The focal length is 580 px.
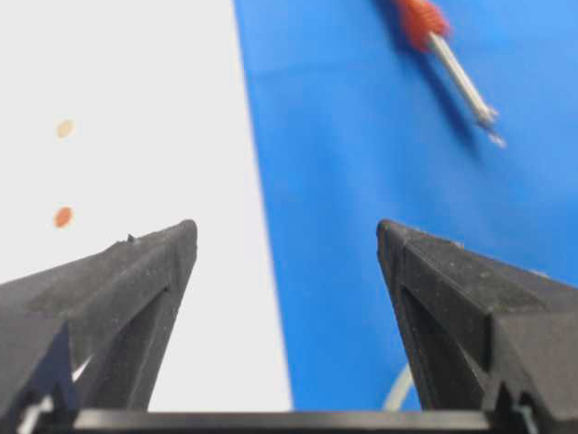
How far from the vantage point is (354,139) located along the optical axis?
37.3 centimetres

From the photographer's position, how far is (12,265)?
33.4 cm

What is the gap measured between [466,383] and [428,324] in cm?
1.6

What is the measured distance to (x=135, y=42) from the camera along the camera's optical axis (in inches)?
16.08

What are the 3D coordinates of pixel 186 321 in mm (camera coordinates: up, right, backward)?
(-58, -57, -324)

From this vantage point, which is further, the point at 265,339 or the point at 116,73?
the point at 116,73

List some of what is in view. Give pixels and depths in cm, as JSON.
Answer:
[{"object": "iron", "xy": [435, 42], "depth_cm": 38.3}]

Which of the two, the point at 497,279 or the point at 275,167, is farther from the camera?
the point at 275,167

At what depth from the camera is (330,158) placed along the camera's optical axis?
36.9 cm

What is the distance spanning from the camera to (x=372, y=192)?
1.170ft

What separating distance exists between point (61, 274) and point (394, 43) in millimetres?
352

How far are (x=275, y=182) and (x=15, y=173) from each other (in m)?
0.162

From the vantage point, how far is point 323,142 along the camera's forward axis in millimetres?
374

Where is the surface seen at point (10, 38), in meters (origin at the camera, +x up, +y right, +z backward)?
(0.127, -0.199, -0.411)

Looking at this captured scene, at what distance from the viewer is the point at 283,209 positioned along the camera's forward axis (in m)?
0.355

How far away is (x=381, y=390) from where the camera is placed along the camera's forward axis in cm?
31.0

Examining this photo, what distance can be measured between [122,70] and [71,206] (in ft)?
0.351

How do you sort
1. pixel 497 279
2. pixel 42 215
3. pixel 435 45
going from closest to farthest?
pixel 497 279
pixel 42 215
pixel 435 45
